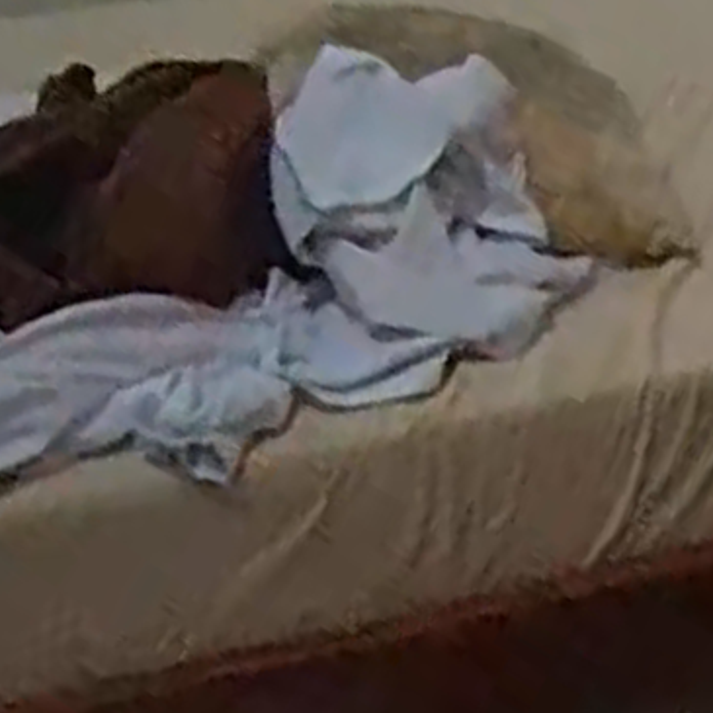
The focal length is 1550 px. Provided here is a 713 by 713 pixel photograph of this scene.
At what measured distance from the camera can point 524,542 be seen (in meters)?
1.231

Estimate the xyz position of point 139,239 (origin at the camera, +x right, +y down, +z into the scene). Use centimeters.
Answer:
(-17.8, -9.5, 127.3)

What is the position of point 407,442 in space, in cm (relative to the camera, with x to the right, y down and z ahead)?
(3.8, 6.5, 116.0)

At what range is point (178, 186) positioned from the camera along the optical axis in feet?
4.182

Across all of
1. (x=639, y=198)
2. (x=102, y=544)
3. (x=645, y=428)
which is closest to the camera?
(x=102, y=544)

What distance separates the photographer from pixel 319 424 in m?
1.131

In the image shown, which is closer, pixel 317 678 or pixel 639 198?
pixel 317 678

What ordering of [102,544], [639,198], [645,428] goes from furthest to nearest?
1. [639,198]
2. [645,428]
3. [102,544]

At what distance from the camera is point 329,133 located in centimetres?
118.8

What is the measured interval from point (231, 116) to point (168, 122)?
5.6 centimetres

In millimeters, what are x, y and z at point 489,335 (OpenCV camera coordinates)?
(107, -17, 1259)

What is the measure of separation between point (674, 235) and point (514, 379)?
261 mm

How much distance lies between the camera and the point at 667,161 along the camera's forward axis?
4.883ft

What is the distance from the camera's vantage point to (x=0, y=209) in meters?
1.203

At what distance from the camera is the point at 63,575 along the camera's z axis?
1.108m

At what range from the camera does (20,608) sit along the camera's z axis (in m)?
1.094

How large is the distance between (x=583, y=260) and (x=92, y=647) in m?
0.522

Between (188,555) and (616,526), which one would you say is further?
(616,526)

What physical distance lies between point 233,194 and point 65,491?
0.319 metres

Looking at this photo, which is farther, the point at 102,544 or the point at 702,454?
the point at 702,454

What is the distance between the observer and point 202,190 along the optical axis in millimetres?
1291

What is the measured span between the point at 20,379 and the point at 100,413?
0.205 ft

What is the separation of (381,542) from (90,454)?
0.231 m
